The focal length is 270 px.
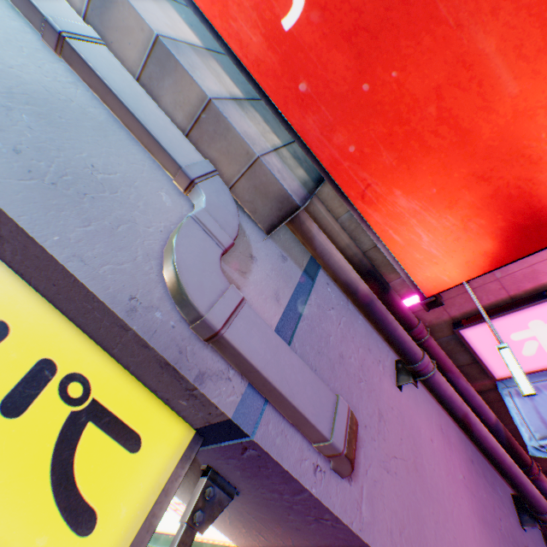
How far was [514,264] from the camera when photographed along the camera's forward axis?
274cm

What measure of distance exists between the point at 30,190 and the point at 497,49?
2520mm

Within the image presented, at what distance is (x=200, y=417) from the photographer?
1486mm

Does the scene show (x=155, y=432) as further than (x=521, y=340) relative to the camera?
No

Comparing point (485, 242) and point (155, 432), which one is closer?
point (155, 432)

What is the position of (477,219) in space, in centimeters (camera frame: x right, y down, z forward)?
(147, -39, 197)

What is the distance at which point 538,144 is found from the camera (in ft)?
5.46

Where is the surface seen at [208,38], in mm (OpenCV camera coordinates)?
(-593, -2136, 2480)

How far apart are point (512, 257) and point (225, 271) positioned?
82.6 inches

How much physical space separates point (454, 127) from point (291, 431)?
84.2 inches

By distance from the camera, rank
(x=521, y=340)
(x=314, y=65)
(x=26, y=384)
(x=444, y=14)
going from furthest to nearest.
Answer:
1. (x=521, y=340)
2. (x=314, y=65)
3. (x=444, y=14)
4. (x=26, y=384)

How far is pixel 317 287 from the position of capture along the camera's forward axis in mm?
2621

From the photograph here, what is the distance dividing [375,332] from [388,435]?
1046 millimetres

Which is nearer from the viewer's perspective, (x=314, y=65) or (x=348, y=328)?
(x=314, y=65)

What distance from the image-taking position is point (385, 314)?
98.9 inches

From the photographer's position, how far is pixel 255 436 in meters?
1.42

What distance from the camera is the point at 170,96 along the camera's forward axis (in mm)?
1995

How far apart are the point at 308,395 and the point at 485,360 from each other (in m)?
2.86

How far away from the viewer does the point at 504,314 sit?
2893 mm

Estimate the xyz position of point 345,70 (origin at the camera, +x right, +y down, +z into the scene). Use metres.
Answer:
(0.47, -1.33, 1.79)

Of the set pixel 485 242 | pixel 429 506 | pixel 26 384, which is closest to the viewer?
pixel 26 384

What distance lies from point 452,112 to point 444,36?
1.33 ft

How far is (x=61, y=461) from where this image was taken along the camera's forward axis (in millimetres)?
1154
